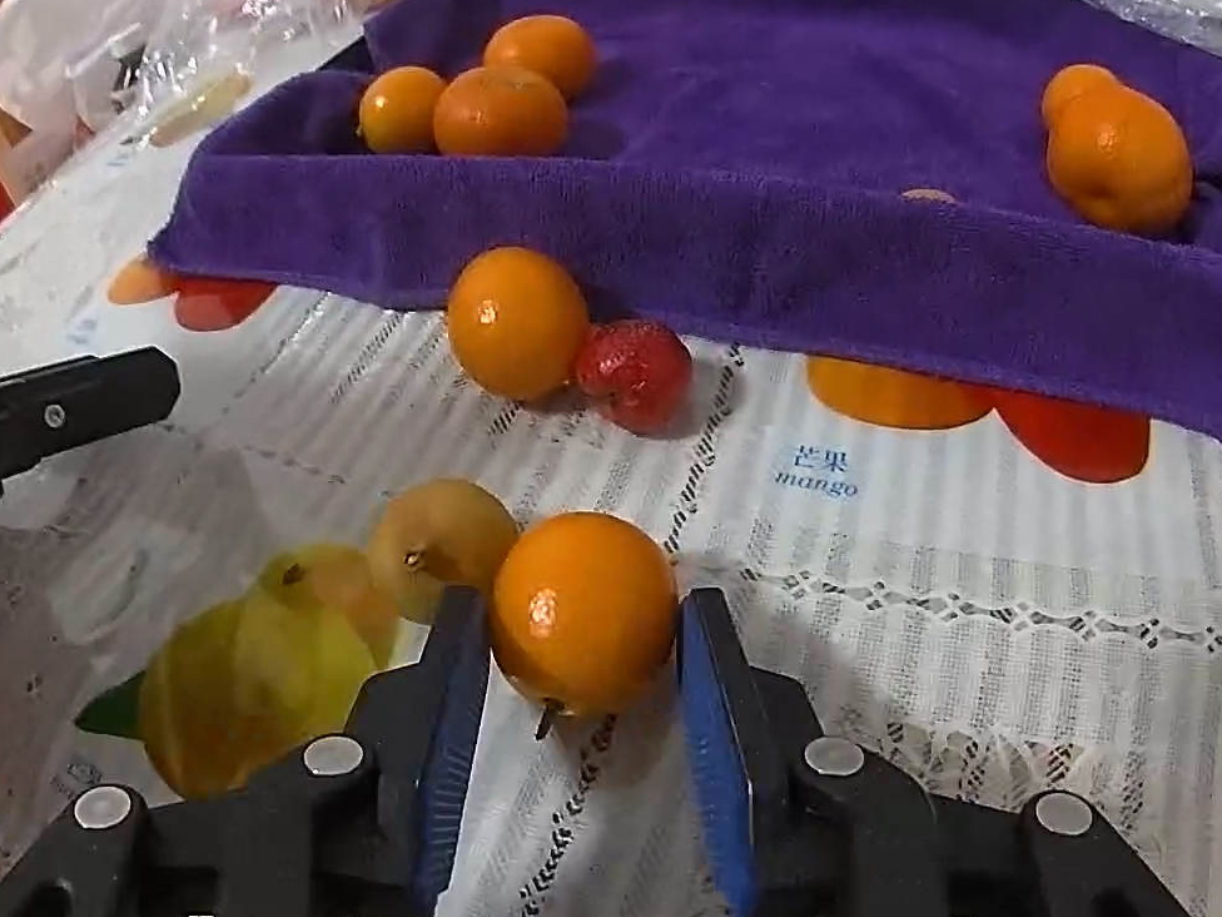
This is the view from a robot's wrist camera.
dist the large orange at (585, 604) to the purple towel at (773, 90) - 21.2 centimeters.
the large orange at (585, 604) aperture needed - 2.8 centimeters.
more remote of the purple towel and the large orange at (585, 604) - The purple towel.
